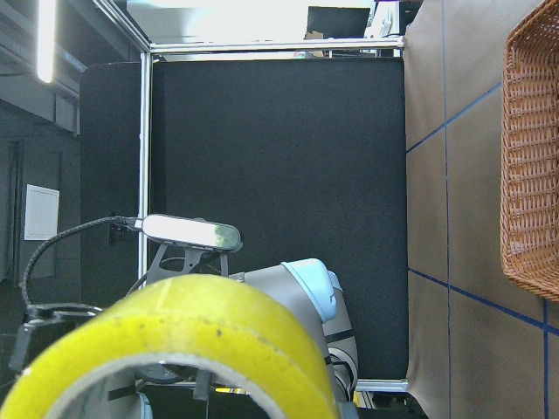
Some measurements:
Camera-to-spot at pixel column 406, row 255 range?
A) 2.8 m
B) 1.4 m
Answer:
B
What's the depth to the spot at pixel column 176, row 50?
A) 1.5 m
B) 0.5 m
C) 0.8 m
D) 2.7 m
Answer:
A
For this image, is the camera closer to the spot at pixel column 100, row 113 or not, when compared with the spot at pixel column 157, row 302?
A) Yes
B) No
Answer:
B
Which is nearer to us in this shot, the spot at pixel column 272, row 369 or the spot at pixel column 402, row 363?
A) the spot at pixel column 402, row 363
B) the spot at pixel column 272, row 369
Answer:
B
